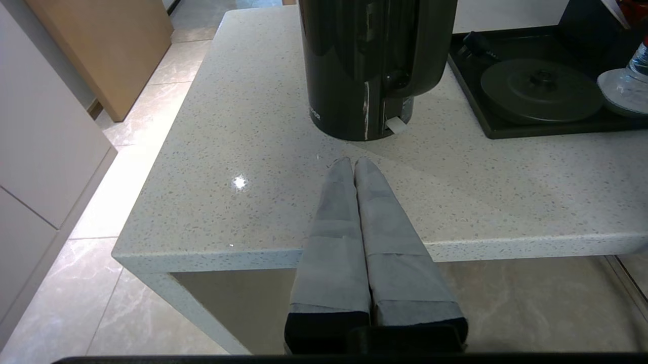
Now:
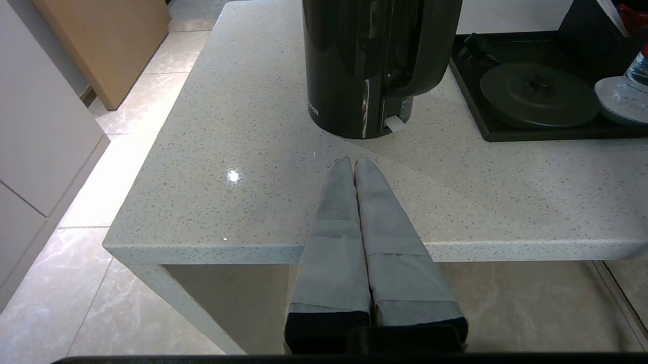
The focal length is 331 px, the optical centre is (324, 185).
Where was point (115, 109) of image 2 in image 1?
[122, 120]
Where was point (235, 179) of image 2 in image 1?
[239, 185]
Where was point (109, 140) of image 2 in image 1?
[116, 151]
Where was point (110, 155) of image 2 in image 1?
[117, 166]
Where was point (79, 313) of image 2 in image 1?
[92, 323]
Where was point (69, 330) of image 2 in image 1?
[83, 340]
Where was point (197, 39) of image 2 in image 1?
[199, 48]
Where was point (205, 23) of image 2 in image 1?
[207, 32]
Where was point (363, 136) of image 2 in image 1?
[365, 138]
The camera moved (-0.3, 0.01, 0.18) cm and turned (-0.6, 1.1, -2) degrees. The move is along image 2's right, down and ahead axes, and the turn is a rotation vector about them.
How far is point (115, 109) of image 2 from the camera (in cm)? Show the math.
In image 1: (122, 120)
Lens distortion: small
Without the rotation = (122, 120) rotated by (0.6, -1.1, 2) degrees = (115, 108)
Disparity in y = 108 − 109 = -1 px, too small to triangulate
Depth ≈ 215.5 cm
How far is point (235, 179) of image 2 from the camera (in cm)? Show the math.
In image 1: (239, 185)
Lens distortion: small
Without the rotation = (239, 185) rotated by (0.6, -1.1, 2) degrees = (232, 178)
Disparity in x = 232 − 235 = -3 px, too small to triangulate
Depth ≈ 37.4 cm
